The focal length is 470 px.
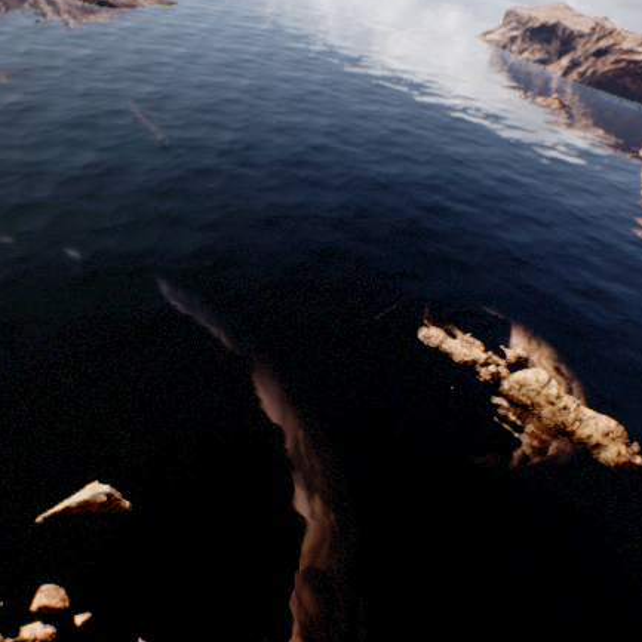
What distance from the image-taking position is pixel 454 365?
3819 centimetres

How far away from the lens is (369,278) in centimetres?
4553

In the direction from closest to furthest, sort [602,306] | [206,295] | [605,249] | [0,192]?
[206,295] < [0,192] < [602,306] < [605,249]

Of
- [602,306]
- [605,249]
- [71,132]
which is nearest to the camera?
[602,306]

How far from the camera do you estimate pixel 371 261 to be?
47.9 meters

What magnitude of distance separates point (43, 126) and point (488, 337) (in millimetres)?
56542

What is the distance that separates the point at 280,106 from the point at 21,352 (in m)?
64.7

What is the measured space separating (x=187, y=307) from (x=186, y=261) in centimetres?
638

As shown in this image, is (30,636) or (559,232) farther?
(559,232)

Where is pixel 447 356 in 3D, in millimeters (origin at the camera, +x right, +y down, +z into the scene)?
(10056, 2894, 38875)

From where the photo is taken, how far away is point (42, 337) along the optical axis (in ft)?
103

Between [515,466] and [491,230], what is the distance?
115ft

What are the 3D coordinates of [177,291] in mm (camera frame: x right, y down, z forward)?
(-11839, -2419, 38231)

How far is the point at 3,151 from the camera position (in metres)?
50.2

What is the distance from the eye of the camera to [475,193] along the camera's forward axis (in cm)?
6723

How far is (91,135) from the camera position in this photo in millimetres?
57634

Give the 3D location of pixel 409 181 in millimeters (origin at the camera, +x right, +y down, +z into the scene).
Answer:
(11874, -18926, 65969)

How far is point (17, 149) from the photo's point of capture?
168ft

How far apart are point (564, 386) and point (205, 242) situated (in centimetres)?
3341

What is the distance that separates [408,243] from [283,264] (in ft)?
50.8

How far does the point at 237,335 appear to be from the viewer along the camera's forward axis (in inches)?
1405

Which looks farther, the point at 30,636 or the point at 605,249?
the point at 605,249
